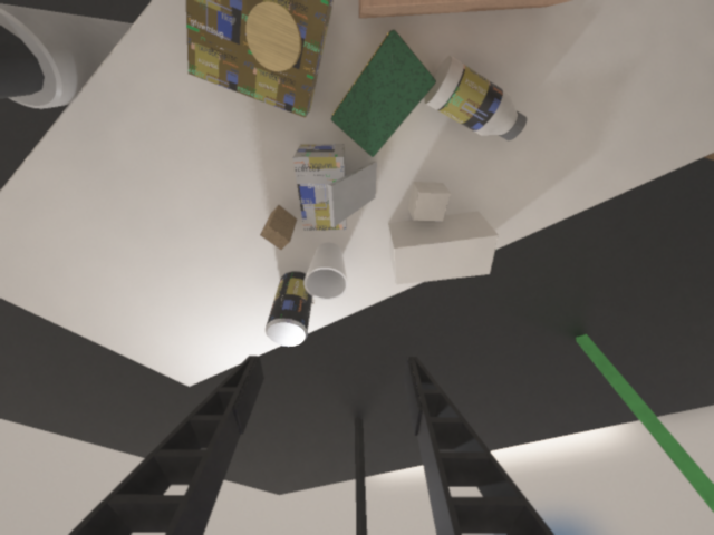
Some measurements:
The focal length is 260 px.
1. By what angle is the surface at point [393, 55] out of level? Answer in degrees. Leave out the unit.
0
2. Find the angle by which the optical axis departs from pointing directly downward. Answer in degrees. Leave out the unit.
39
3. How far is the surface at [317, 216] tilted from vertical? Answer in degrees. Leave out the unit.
90
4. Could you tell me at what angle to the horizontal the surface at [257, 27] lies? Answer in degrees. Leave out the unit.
0
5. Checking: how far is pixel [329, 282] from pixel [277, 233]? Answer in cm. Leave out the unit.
13
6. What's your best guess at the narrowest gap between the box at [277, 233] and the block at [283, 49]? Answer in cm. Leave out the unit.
14
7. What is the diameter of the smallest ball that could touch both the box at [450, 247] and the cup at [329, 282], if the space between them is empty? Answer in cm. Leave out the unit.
7
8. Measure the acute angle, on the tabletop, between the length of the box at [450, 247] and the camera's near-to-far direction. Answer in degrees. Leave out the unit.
84
